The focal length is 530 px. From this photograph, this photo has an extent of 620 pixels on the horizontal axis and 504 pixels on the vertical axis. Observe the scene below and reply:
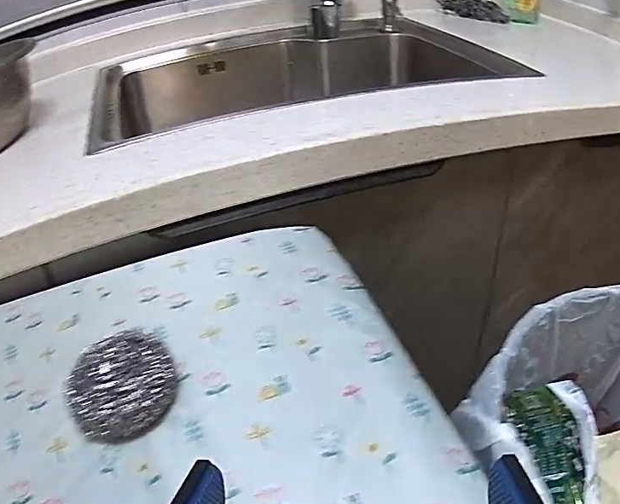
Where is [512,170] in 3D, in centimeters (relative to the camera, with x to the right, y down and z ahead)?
(23.2, -10.0, 57.6)

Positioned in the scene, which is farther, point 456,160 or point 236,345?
point 456,160

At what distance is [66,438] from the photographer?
0.31 metres

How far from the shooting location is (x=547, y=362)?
15.36 inches

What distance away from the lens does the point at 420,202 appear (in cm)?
55.7

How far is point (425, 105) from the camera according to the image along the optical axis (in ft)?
1.76

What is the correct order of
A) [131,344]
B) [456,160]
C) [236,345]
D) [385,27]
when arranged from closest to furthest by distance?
[131,344]
[236,345]
[456,160]
[385,27]

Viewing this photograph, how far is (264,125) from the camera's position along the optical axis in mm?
510

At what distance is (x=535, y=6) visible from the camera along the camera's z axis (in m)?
0.92

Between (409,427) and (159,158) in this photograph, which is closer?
(409,427)

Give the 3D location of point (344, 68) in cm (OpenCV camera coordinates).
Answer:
(5.7, -33.0, 90.2)

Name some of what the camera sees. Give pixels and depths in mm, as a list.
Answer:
- steel scourer [120, 384]: 299 mm
- green packet [547, 443]: 367 mm

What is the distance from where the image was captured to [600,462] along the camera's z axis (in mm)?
368

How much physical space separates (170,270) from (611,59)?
0.78 metres

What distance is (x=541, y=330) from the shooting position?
35.5 centimetres

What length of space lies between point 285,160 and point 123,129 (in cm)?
34.2

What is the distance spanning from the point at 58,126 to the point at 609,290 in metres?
0.63

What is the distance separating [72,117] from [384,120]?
1.329 feet
